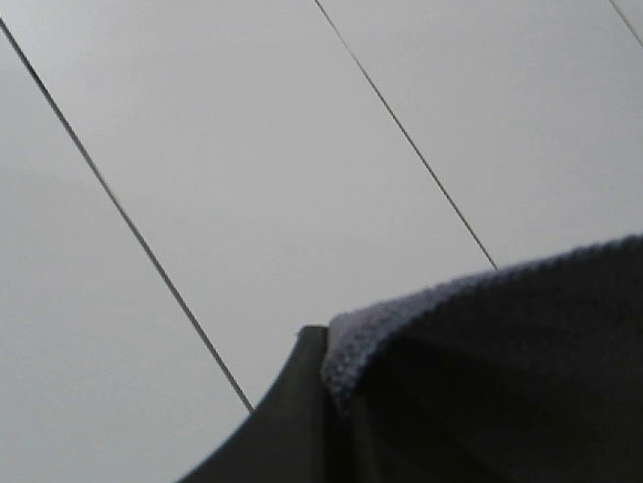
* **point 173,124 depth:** 0.79 m.
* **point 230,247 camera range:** 0.78 m.
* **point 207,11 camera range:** 0.81 m.
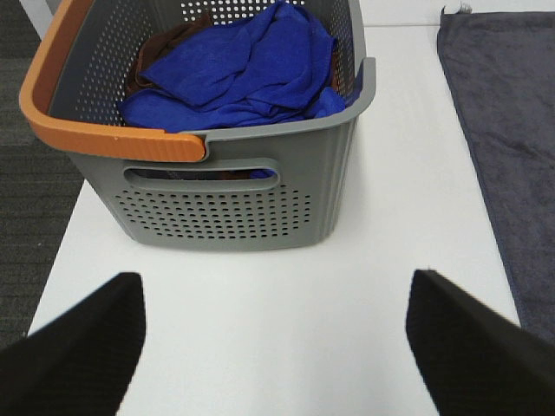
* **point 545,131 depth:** 0.53 m.
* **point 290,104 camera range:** 0.49 m.
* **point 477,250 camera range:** 0.44 m.
